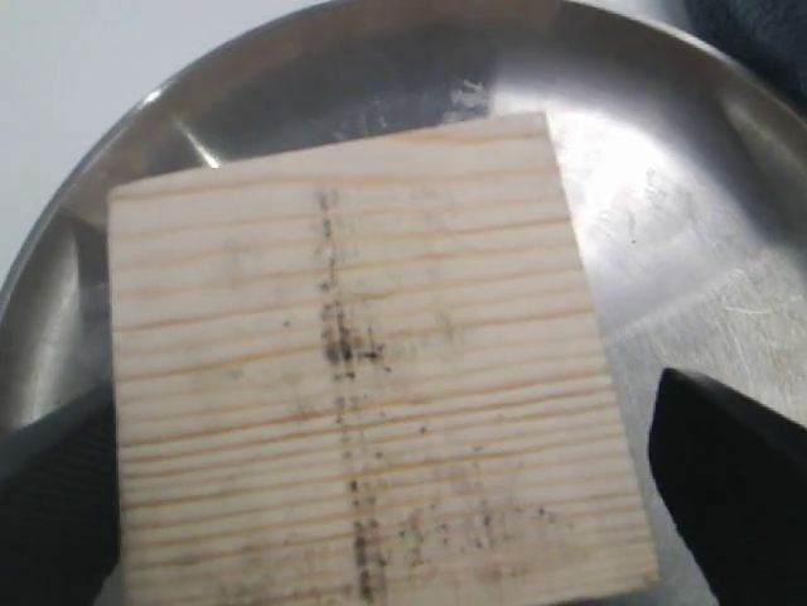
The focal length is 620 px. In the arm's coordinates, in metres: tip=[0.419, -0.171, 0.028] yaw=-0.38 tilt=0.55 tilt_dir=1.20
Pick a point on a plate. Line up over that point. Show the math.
Plate: pixel (682, 157)
Where the gripper would land: (409, 440)
Gap right in the image ≈ 0.082 m
Gap up in the image ≈ 0.079 m
Image right, in the arm's axes = (cos(yaw), sin(yaw)) = (cos(-0.38), sin(-0.38)) = (0.929, -0.371)
Image up, in the arm's axes = (-sin(yaw), cos(yaw)) = (0.371, 0.929)
Move = gap right * image right + gap up * image up = 0.082 * (0.929, -0.371) + 0.079 * (0.371, 0.929) = (0.105, 0.043) m
New position = tip + move = (0.419, -0.171) + (0.105, 0.043) = (0.524, -0.128) m
Distance to move = sqrt(0.105^2 + 0.043^2) = 0.113 m
Lined up before moving (within 0.02 m)? 0.113 >= 0.02, so no
